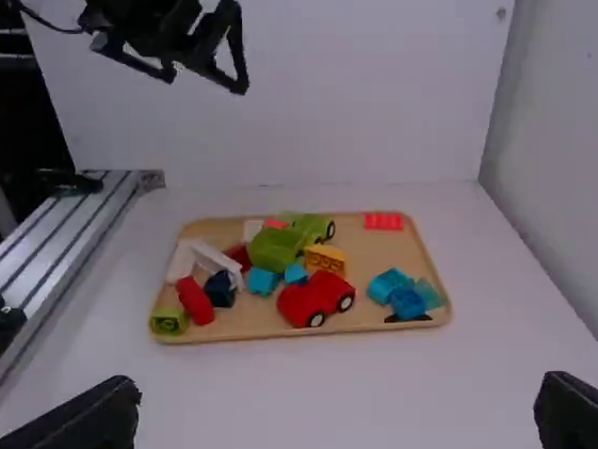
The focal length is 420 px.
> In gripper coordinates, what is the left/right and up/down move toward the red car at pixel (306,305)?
1.5 inches left; 8.5 inches down
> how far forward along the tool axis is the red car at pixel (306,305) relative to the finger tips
13.9 inches
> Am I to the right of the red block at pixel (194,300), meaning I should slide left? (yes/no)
yes
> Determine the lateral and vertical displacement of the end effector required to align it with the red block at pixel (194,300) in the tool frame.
6.8 inches left; 8.2 inches down
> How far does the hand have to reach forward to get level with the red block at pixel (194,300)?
13.8 inches
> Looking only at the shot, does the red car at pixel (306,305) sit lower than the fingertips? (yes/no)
no
